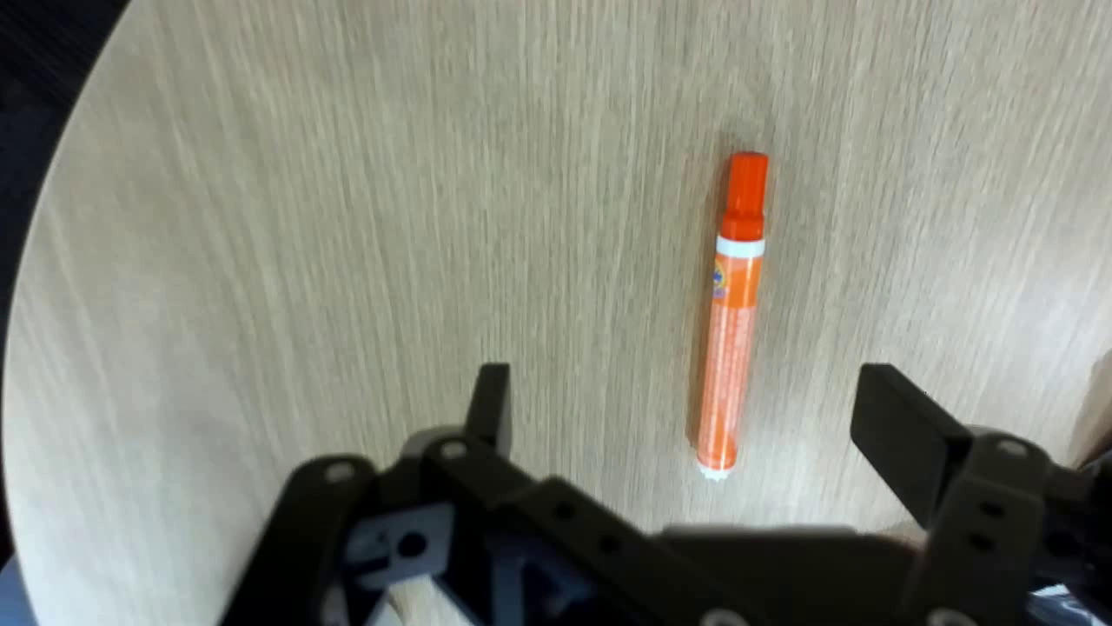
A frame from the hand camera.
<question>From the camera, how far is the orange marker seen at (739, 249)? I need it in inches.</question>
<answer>Approximately 8.4 inches.</answer>
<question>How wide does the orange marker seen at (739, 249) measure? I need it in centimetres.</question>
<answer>My estimate is 1.5 centimetres.</answer>
